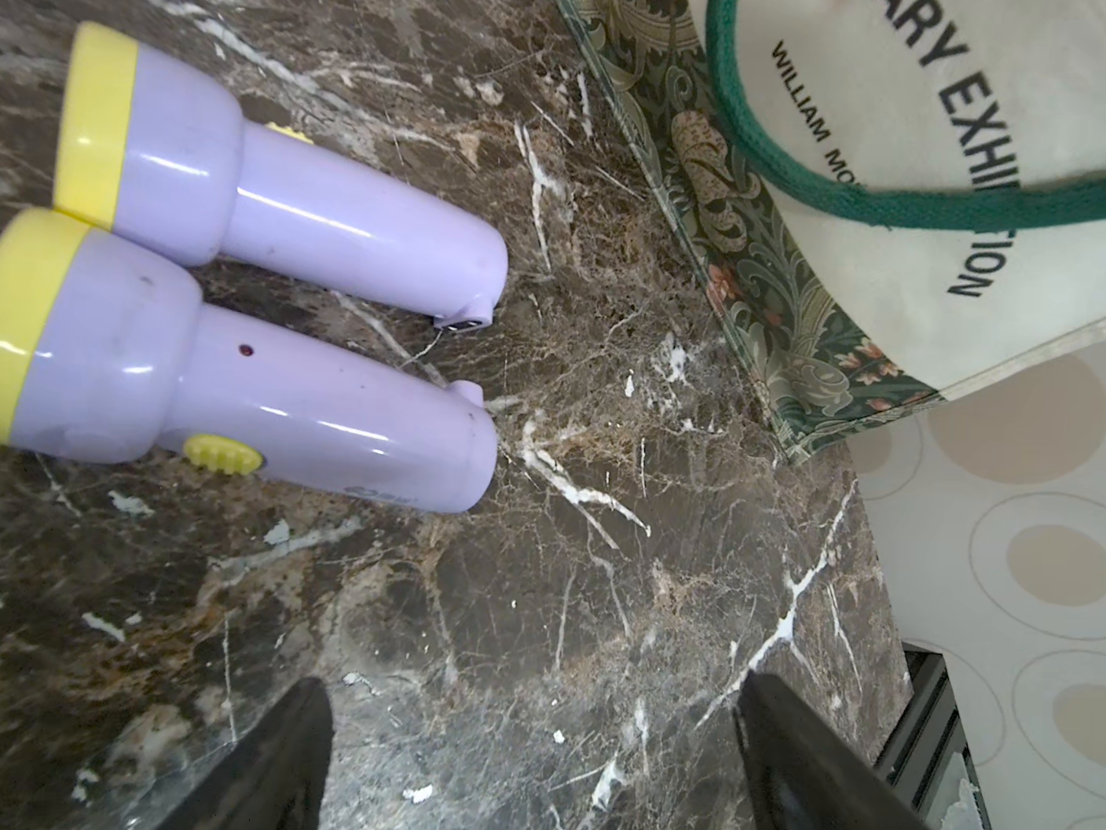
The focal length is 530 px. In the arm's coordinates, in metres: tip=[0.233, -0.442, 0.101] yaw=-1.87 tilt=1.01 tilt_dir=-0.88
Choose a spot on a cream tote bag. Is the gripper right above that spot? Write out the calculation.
Cream tote bag: at (1093, 99)
Where the gripper would land: (344, 664)
Gap right in the picture ≈ 0.145 m
Gap up in the picture ≈ 0.152 m
Picture right, in the arm's axes = (cos(yaw), sin(yaw)) = (cos(-1.87), sin(-1.87)) = (-0.295, -0.956)
Picture up, in the arm's axes = (-sin(yaw), cos(yaw)) = (0.956, -0.295)
Move = gap right * picture right + gap up * picture up = 0.145 * (-0.295, -0.956) + 0.152 * (0.956, -0.295) = (0.103, -0.183) m
New position = tip + move = (0.233, -0.442) + (0.103, -0.183) = (0.336, -0.625) m
Length of the move = sqrt(0.103^2 + (-0.183)^2) = 0.210 m
Lined up (within 0.02 m)? 0.210 >= 0.02, so no
